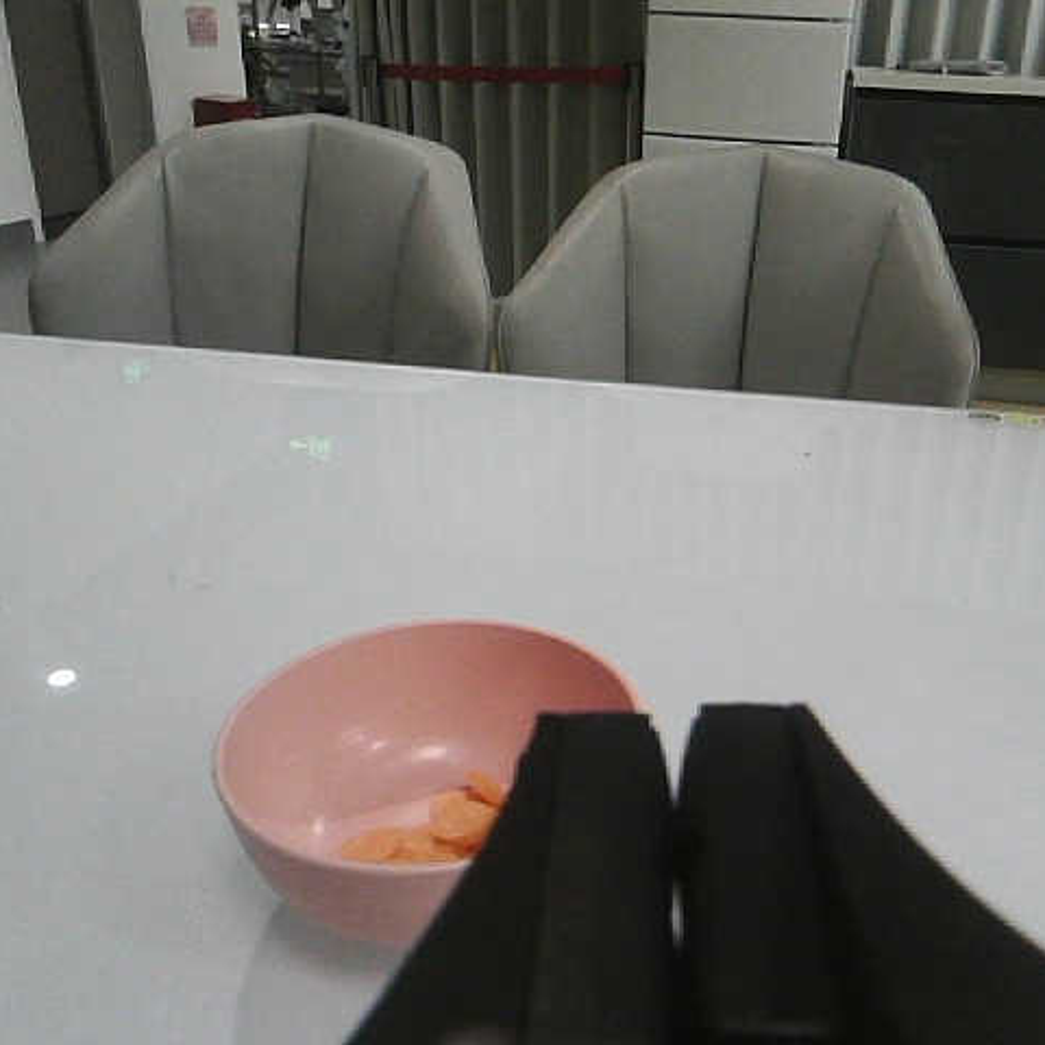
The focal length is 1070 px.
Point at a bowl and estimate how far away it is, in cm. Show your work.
Location: (351, 739)
Opposite edges: (268, 882), (513, 627)
Size in the image = √((513 − 268)² + (882 − 627)²) = 354 px
Real size ≈ 12.6 cm
Depth = focal length × real size ÷ size in the image = 1070 × 12.6 ÷ 354 = 38.1 cm
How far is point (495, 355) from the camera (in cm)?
110.4
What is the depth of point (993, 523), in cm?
66.3
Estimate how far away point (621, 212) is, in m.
1.144
